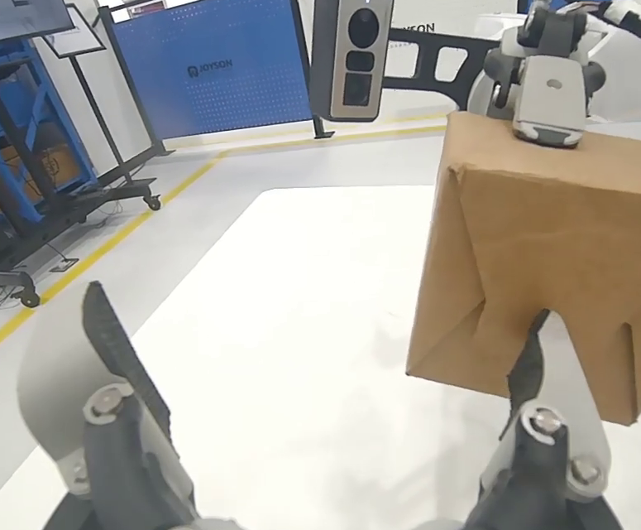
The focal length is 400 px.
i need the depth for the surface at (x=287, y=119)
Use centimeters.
I'd estimate 326.2 cm.

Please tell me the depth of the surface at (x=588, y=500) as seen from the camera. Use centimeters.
7.0 cm.

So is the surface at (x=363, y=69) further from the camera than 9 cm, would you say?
Yes

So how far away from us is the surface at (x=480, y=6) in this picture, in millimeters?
2473 mm from the camera.

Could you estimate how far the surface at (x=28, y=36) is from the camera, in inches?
80.4 in from the camera.

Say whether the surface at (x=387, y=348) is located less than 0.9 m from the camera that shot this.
Yes

